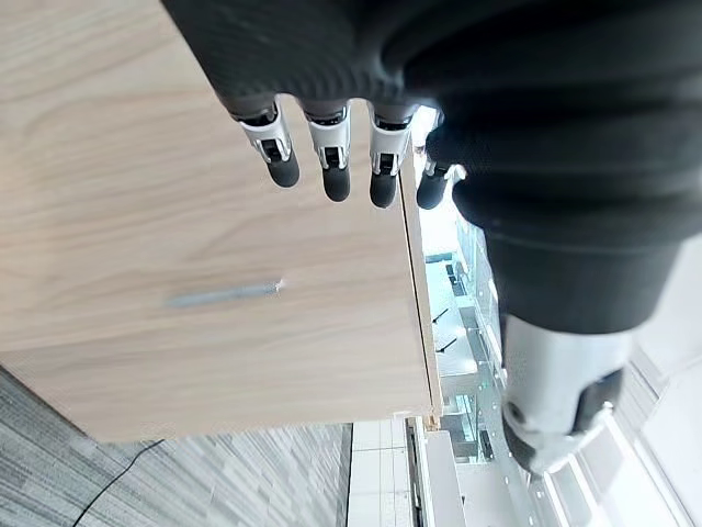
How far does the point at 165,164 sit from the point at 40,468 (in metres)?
0.697

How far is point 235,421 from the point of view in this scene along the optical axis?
68.9 cm

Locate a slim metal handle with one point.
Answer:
(225,292)

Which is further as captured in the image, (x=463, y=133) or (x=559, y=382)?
(x=559, y=382)

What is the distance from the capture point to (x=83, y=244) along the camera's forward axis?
0.430 m

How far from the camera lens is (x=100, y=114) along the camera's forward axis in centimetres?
34.5

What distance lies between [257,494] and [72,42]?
1576mm

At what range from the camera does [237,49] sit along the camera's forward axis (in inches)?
2.50

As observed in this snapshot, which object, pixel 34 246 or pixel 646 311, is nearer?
pixel 646 311

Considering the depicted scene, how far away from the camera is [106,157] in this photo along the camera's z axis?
0.369m

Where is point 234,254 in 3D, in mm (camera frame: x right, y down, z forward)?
(-159, -36, 439)

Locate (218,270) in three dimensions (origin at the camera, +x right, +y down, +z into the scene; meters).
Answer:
(-0.185, -0.016, 0.455)

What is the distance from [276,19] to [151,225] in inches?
17.02

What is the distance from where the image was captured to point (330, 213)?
1.317 feet

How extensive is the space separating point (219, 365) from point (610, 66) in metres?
0.622

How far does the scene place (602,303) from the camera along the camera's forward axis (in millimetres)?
77

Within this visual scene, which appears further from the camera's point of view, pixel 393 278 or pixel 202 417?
pixel 202 417

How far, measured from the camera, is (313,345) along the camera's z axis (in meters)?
0.540
